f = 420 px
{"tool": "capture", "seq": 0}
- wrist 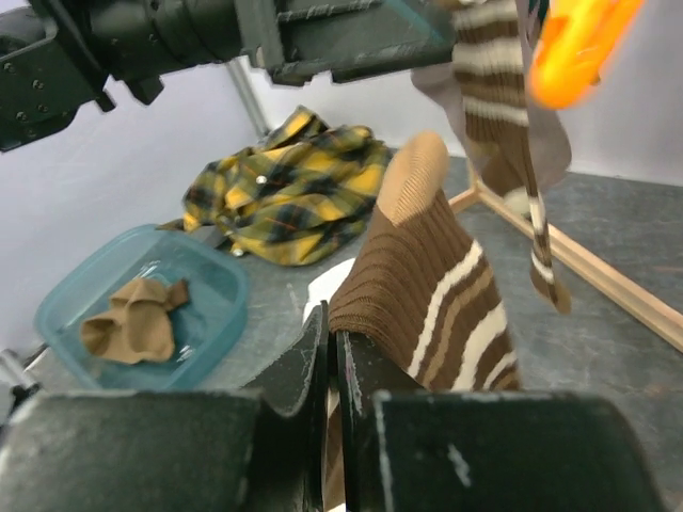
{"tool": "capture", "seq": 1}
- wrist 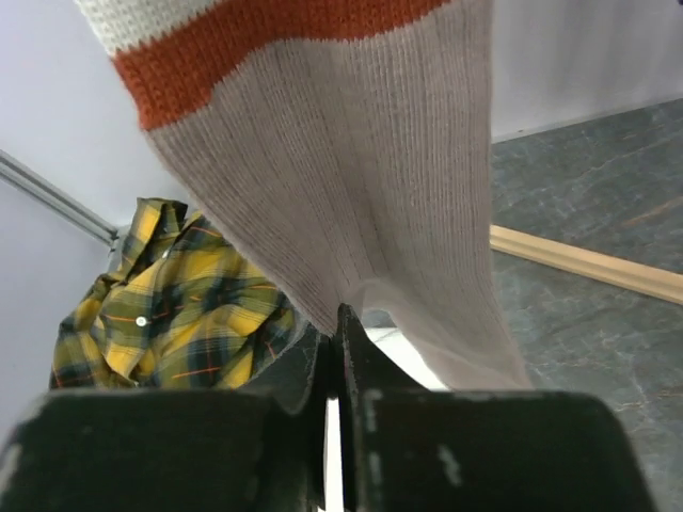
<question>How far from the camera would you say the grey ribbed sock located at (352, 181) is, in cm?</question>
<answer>About 10.7 centimetres.</answer>
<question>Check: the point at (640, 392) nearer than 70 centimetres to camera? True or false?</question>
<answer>True.</answer>
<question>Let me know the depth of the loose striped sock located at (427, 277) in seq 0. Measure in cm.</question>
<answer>About 14.9 centimetres.</answer>
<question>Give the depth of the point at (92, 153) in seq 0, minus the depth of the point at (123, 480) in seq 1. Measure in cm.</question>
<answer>75.2 centimetres.</answer>
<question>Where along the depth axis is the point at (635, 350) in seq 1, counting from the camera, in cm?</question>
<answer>About 39.8 centimetres.</answer>
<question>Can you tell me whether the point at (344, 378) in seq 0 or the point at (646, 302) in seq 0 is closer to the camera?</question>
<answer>The point at (344, 378) in seq 0.</answer>
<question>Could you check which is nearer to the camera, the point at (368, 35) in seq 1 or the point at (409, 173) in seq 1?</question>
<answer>The point at (368, 35) in seq 1.</answer>
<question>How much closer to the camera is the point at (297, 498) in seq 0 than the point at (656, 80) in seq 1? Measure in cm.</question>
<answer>44.9 centimetres.</answer>
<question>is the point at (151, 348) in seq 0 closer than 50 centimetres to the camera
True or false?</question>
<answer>False.</answer>
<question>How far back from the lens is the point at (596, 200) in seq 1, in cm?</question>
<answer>About 48.8 centimetres.</answer>
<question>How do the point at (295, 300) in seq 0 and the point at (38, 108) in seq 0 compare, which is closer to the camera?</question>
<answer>The point at (38, 108) in seq 0.</answer>
